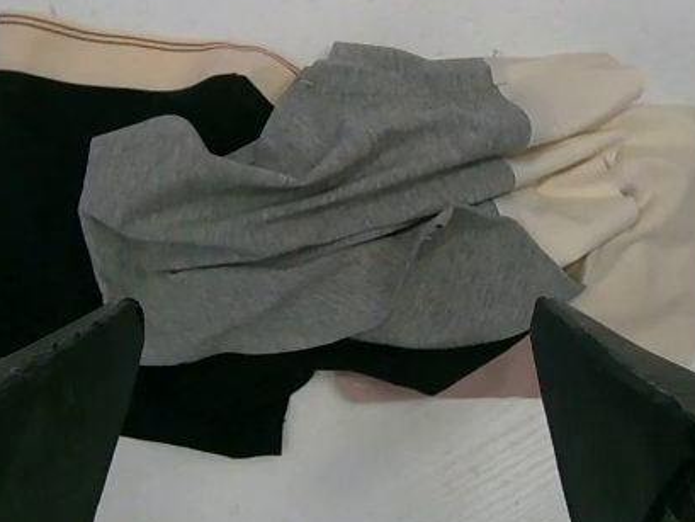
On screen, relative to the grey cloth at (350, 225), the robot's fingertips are lower.
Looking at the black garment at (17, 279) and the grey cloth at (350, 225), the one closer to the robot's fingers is the grey cloth.
